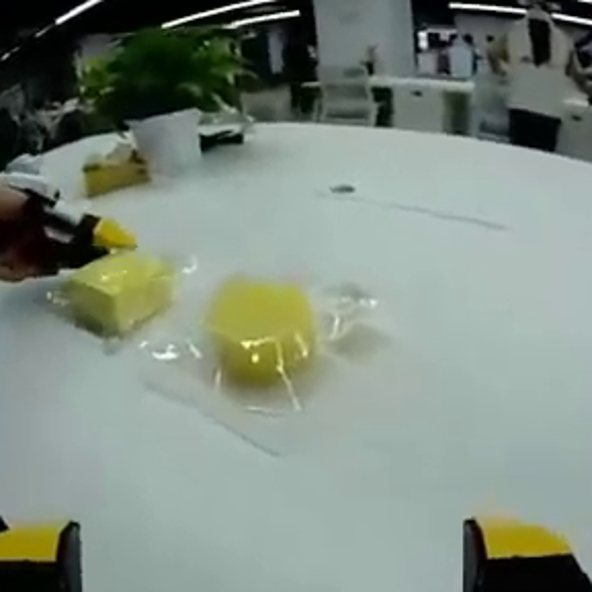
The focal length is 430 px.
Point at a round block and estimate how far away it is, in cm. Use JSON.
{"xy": [261, 328], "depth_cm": 29.1}
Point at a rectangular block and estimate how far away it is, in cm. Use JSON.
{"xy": [117, 289], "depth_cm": 35.9}
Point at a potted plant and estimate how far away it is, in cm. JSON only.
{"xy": [160, 74], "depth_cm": 71.8}
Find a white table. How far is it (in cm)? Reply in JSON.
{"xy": [513, 367], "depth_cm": 28.1}
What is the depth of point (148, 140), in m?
0.80
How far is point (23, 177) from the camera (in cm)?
40.2
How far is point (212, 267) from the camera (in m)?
0.46
